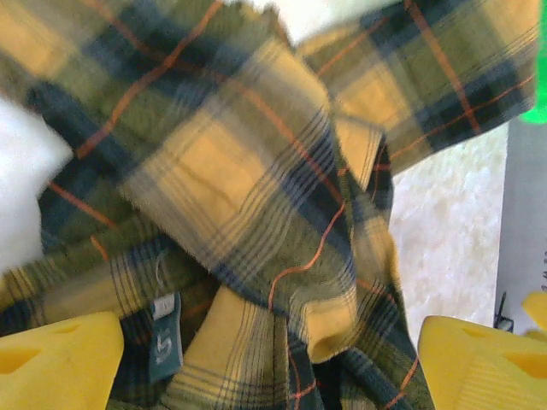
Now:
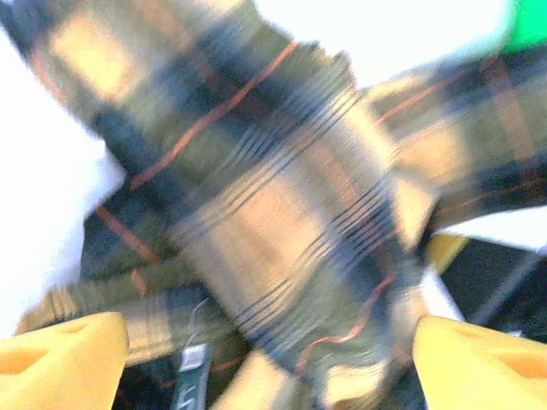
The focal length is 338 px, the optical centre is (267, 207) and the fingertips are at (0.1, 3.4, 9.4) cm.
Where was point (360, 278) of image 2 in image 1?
[313, 210]
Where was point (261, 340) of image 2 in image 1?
[222, 272]
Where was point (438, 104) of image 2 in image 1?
[368, 54]
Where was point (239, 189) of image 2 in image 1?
[180, 137]
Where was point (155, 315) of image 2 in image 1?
[120, 274]
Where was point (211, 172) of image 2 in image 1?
[152, 128]
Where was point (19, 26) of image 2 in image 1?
out of view
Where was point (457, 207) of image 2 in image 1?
[408, 149]
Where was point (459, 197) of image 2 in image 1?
[407, 138]
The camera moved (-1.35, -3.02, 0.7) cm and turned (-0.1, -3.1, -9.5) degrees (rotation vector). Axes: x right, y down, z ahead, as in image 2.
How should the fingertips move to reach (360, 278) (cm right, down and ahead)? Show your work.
Same point in image 1: (313, 210)
Lens distortion: small
Corrected for the turn = (313, 210) rotated by (0.1, 3.1, 9.5) degrees = (331, 219)
Disparity in y = 219 - 278 = -59 px
Pixels from centre = 219 - 207 = 12 px
Depth = (focal length * move down - pixels from centre * move ahead) / disparity = (338 * (-3.02) - 12 * 0.7) / (-59) = (-1020.76 - 8.4) / (-59) = -1029.16 / (-59) = 17.4 cm
Right of the camera = (x - centre x) * depth / focal length = (360 - 267) * 17.4 / 338 = 4.8 cm
Down from the camera = (y - centre y) * depth / focal length = (278 - 207) * 17.4 / 338 = 3.7 cm
From the fingertips = (right, down, depth) - fingertips = (4.8, 3.7, 17.4) - (0.1, 3.4, 9.4) = (4.7, 0.3, 8.0) cm
Between the fingers? no
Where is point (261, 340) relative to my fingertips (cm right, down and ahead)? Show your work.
Same point in image 1: (222, 272)
Lens distortion: small
Corrected for the turn = (222, 272) rotated by (0.1, 3.1, 9.5) degrees = (230, 264)
Disparity in y = 264 - 340 = -76 px
Pixels from centre = 264 - 207 = 57 px
Depth = (focal length * move down - pixels from centre * move ahead) / disparity = (338 * (-3.02) - 57 * 0.7) / (-76) = (-1020.76 - 39.9) / (-76) = -1060.66 / (-76) = 14.0 cm
Right of the camera = (x - centre x) * depth / focal length = (261 - 267) * 14.0 / 338 = -0.2 cm
Down from the camera = (y - centre y) * depth / focal length = (340 - 207) * 14.0 / 338 = 5.5 cm
From the fingertips = (right, down, depth) - fingertips = (-0.2, 5.5, 14.0) - (0.1, 3.4, 9.4) = (-0.3, 2.1, 4.6) cm
Between the fingers? no
